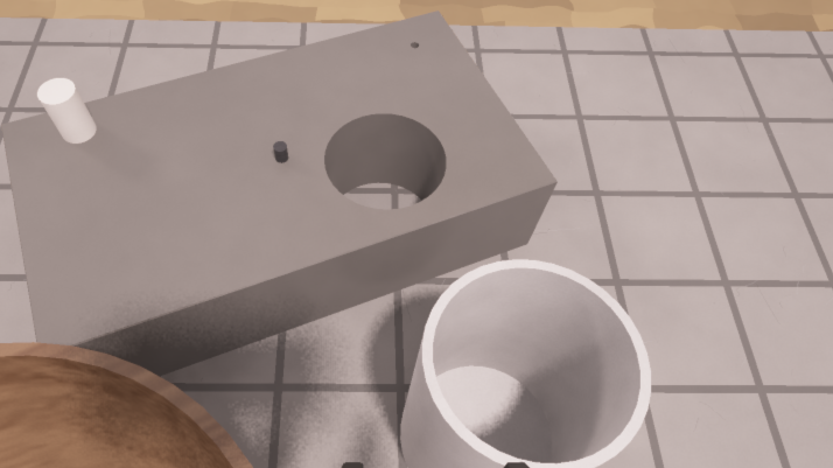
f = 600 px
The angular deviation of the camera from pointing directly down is 33 degrees.
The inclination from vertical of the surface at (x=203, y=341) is 0 degrees.
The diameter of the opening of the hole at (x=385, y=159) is 5 cm.
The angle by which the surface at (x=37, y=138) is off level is 0 degrees.
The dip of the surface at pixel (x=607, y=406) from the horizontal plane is 90 degrees.
